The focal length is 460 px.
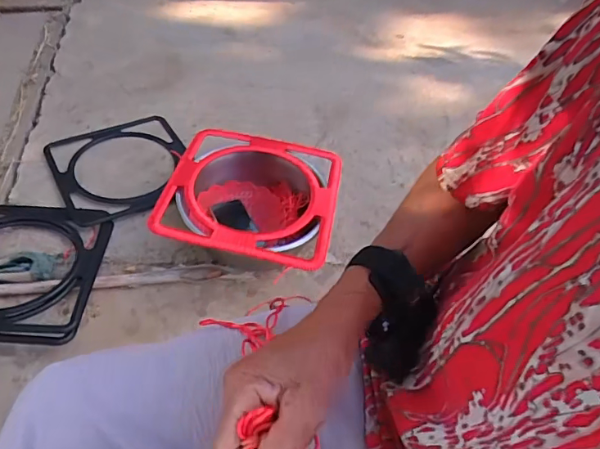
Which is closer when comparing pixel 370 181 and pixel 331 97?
pixel 370 181

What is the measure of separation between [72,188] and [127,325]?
0.40 meters

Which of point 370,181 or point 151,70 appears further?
point 151,70

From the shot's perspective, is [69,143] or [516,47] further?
[516,47]

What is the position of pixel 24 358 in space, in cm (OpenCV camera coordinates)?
(-48.8, 23.7, 77.9)

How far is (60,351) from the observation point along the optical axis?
797mm

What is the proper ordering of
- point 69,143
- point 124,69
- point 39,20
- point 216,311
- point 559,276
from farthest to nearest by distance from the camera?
point 39,20 > point 124,69 > point 69,143 > point 216,311 > point 559,276

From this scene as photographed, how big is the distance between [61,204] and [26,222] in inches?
3.68

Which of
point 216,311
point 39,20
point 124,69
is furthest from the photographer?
point 39,20

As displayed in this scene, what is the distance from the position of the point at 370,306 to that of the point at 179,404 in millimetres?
180

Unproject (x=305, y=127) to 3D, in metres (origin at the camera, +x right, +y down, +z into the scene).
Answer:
(0.013, -0.272, 1.281)

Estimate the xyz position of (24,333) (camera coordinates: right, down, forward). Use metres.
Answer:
(-0.479, 0.189, 0.762)

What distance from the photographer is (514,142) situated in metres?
0.32

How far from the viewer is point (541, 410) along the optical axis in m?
0.25

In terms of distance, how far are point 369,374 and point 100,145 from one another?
1036 mm

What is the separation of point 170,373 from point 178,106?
1.08m

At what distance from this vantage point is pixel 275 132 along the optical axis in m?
1.28

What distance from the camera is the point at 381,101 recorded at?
1.47m

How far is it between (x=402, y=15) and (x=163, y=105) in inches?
39.82

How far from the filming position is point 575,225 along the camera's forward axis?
0.24 meters

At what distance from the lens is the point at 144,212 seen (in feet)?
3.44

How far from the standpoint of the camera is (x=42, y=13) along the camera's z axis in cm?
169.2

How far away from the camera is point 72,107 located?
1.26 meters
